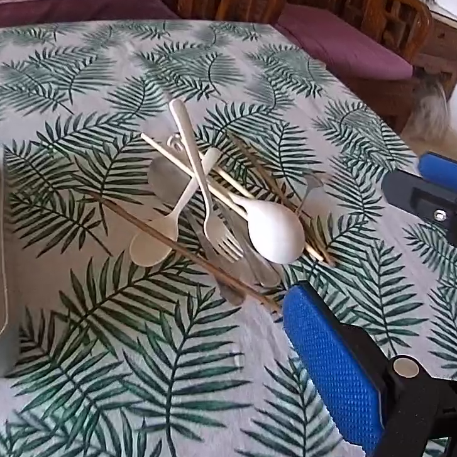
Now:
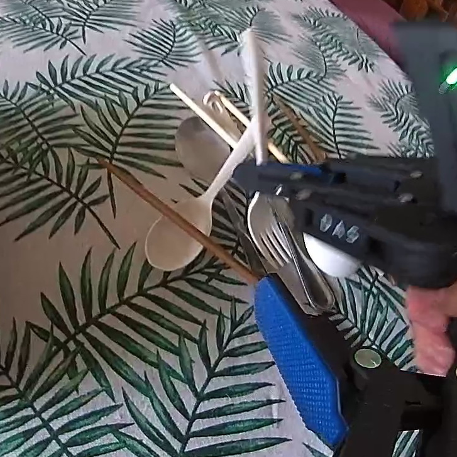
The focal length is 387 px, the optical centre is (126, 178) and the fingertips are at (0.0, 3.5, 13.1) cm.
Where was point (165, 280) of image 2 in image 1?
[147, 274]
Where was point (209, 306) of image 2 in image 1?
[180, 290]
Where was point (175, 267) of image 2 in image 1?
[154, 264]
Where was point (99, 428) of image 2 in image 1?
[108, 378]
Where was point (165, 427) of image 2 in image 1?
[155, 375]
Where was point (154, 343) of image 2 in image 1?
[143, 318]
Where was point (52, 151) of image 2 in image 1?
[56, 192]
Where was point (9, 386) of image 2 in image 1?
[42, 355]
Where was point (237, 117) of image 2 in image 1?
[195, 152]
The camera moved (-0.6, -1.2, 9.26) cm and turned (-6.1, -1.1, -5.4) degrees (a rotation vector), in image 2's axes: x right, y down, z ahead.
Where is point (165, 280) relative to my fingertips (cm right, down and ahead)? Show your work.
Match in image 1: (147, 274)
Lens distortion: small
With the camera's turn undone = (147, 274) rotated by (6.1, 1.1, 5.4) degrees = (147, 233)
Disparity in y = 233 - 280 = -47 px
Pixels from centre = 233 - 178 = 55 px
Depth = (focal length * move down - pixels from centre * move ahead) / disparity = (387 * (-1.2) - 55 * 9.26) / (-47) = (-464.4 - 509.3) / (-47) = -973.7 / (-47) = 20.7 cm
Right of the camera = (x - centre x) * depth / focal length = (165 - 126) * 20.7 / 387 = 2.1 cm
Down from the camera = (y - centre y) * depth / focal length = (280 - 178) * 20.7 / 387 = 5.5 cm
From the fingertips = (right, down, depth) - fingertips = (2.1, 5.5, 20.7) - (0.0, 3.5, 13.1) = (2.1, 2.0, 7.6) cm
Would the fingertips close on that exact spot? no
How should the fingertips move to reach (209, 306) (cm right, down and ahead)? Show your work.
Match in image 1: (180, 290)
Lens distortion: small
With the camera's turn undone = (180, 290) rotated by (6.1, 1.1, 5.4) degrees = (177, 252)
Disparity in y = 252 - 306 = -54 px
Pixels from centre = 252 - 178 = 74 px
Depth = (focal length * move down - pixels from centre * move ahead) / disparity = (387 * (-1.2) - 74 * 9.26) / (-54) = (-464.4 - 685.24) / (-54) = -1149.64 / (-54) = 21.3 cm
Right of the camera ≈ 4.8 cm
Down from the camera ≈ 7.4 cm
From the fingertips = (right, down, depth) - fingertips = (4.8, 7.4, 21.3) - (0.0, 3.5, 13.1) = (4.8, 3.9, 8.2) cm
Would the fingertips close on that exact spot? no
